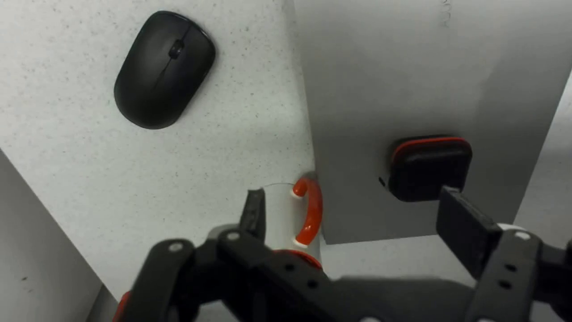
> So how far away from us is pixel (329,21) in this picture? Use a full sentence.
In this image, the depth of pixel (329,21) is roughly 26.1 centimetres.
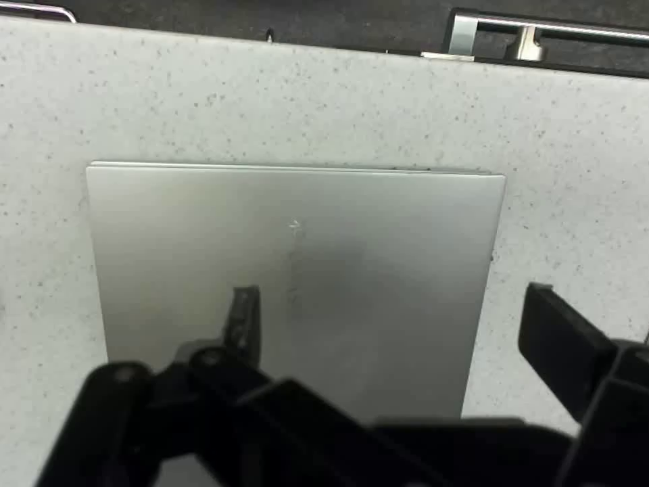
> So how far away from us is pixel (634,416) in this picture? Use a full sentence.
In this image, the depth of pixel (634,416) is roughly 9.2 centimetres.
